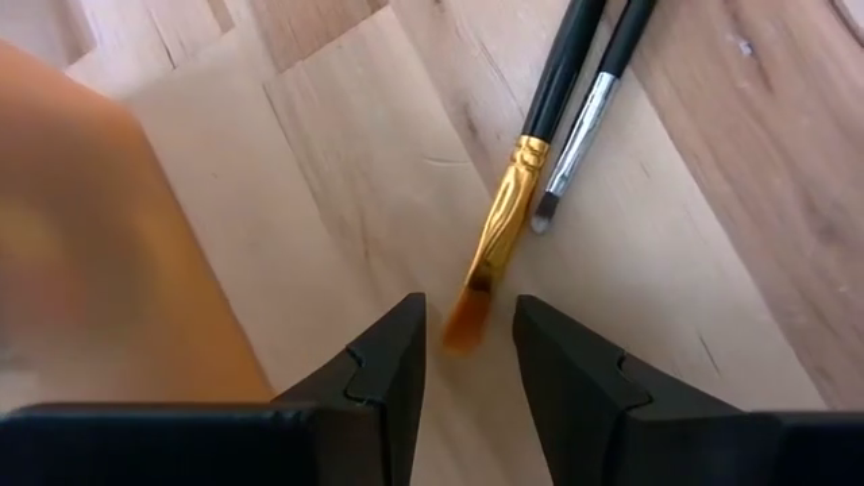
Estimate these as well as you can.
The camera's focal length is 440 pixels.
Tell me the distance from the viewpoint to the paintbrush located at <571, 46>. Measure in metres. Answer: 0.100m
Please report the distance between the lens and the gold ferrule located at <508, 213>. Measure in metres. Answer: 0.106m
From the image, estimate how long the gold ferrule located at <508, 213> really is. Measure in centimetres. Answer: 3.9cm
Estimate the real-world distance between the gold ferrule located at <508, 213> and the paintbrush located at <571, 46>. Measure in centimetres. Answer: 4.1cm
